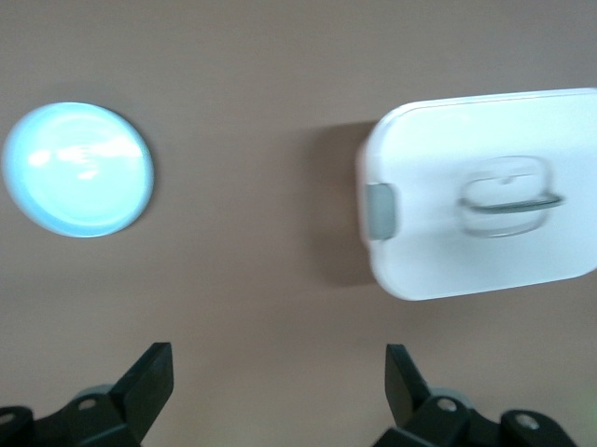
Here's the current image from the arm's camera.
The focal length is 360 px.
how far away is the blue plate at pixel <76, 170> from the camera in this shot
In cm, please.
50.4 cm
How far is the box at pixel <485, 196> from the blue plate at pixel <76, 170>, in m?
0.543 m
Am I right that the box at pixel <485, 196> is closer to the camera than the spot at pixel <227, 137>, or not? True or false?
true
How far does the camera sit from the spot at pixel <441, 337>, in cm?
63.4 cm
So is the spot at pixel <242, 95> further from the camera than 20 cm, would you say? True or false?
true
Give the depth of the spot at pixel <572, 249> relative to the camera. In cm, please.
45.7 cm
